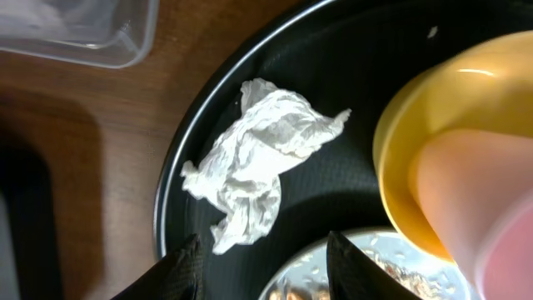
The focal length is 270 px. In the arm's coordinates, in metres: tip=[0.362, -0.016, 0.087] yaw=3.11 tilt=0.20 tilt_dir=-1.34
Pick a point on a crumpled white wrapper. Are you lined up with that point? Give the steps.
Crumpled white wrapper: pixel (262, 162)
Where the gripper would land: (272, 176)
Offset right in the image: about -0.005 m
Offset up in the image: about 0.010 m
Image right, in the arm's axes = (cos(yaw), sin(yaw)) = (cos(3.11), sin(3.11)) = (-1.000, 0.032)
Image up, in the arm's axes = (-sin(yaw), cos(yaw)) = (-0.032, -1.000)
Move = offset right * image right + offset up * image up = -0.005 * (-1.000, 0.032) + 0.010 * (-0.032, -1.000) = (0.005, -0.010) m
New position = tip + move = (0.362, -0.016) + (0.005, -0.010) = (0.367, -0.026) m
Distance to move = sqrt(0.005^2 + (-0.010)^2) = 0.011 m
Lined up (within 0.02 m)? 0.011 < 0.02, so yes
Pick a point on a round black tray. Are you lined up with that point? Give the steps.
Round black tray: pixel (350, 57)
Where the gripper would land: (272, 176)
Offset right in the image: about 0.046 m
Offset up in the image: about 0.069 m
Image right, in the arm's axes = (cos(yaw), sin(yaw)) = (cos(3.11), sin(3.11)) = (-1.000, 0.032)
Image up, in the arm's axes = (-sin(yaw), cos(yaw)) = (-0.032, -1.000)
Move = offset right * image right + offset up * image up = 0.046 * (-1.000, 0.032) + 0.069 * (-0.032, -1.000) = (-0.048, -0.068) m
New position = tip + move = (0.362, -0.016) + (-0.048, -0.068) = (0.314, -0.084) m
Distance to move = sqrt((-0.048)^2 + (-0.068)^2) = 0.083 m
Lined up (within 0.02 m)? 0.083 >= 0.02, so no
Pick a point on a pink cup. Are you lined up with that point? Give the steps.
Pink cup: pixel (475, 192)
Where the gripper would land: (272, 176)
Offset right in the image: about 0.085 m
Offset up in the image: about 0.014 m (measured in the arm's xy plane; from this camera angle, the point appears below the landing spot)
Image right, in the arm's axes = (cos(yaw), sin(yaw)) = (cos(3.11), sin(3.11)) = (-1.000, 0.032)
Image up, in the arm's axes = (-sin(yaw), cos(yaw)) = (-0.032, -1.000)
Move = offset right * image right + offset up * image up = 0.085 * (-1.000, 0.032) + 0.014 * (-0.032, -1.000) = (-0.085, -0.011) m
New position = tip + move = (0.362, -0.016) + (-0.085, -0.011) = (0.277, -0.027) m
Distance to move = sqrt((-0.085)^2 + (-0.011)^2) = 0.086 m
Lined up (within 0.02 m)? 0.086 >= 0.02, so no
